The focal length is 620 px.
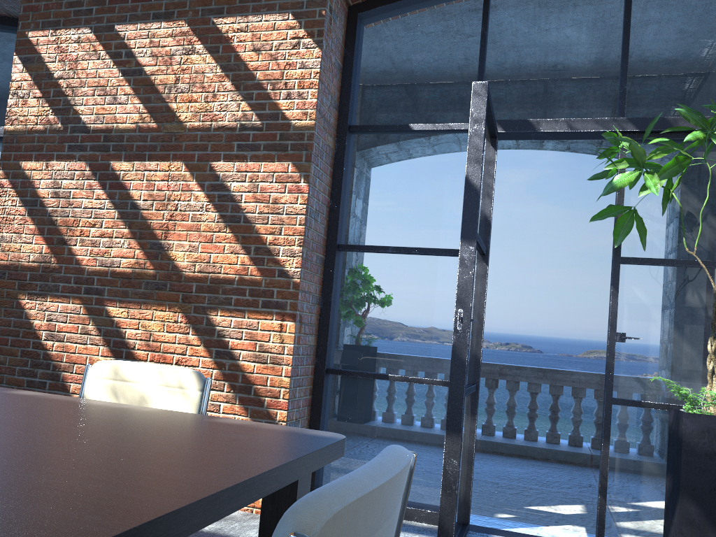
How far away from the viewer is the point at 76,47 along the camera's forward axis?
14.4 ft

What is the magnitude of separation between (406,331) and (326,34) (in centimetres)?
196

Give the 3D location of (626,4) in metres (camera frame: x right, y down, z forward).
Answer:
(1.64, -1.77, 3.79)

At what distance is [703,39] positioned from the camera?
368 cm

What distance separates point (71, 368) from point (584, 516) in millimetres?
3657

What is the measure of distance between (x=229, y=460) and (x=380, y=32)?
3685 millimetres

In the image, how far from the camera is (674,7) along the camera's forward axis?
3.75m

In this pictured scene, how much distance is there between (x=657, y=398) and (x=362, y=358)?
178 centimetres

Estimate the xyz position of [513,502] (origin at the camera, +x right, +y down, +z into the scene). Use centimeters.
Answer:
(114, 153, 453)

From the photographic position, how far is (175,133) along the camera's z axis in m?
4.10

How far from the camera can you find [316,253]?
3991mm

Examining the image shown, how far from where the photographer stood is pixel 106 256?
4.16 m

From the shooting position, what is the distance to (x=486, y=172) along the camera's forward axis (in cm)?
373

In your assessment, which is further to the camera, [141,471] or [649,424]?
[649,424]

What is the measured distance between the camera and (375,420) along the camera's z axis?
4.02 metres

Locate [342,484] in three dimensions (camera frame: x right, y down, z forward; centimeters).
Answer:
(-2, 22, 72)

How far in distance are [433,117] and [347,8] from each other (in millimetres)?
993

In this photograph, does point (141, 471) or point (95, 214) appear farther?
point (95, 214)

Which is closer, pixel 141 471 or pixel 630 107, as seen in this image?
pixel 141 471

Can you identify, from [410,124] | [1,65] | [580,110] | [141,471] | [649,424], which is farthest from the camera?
[1,65]

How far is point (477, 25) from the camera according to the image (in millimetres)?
4082

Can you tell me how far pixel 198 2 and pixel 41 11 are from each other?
1.31 metres

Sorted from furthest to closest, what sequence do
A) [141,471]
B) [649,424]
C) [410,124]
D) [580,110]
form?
[410,124] > [580,110] > [649,424] > [141,471]
